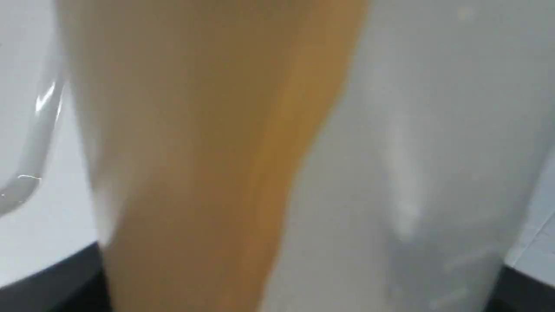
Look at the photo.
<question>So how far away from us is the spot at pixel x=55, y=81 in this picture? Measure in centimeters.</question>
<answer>~30 cm</answer>
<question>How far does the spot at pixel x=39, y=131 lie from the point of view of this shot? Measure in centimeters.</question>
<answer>~31 cm</answer>
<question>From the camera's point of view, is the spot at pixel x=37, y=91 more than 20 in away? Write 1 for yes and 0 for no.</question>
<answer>0</answer>
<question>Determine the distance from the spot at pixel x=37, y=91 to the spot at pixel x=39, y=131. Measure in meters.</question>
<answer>~0.04 m</answer>
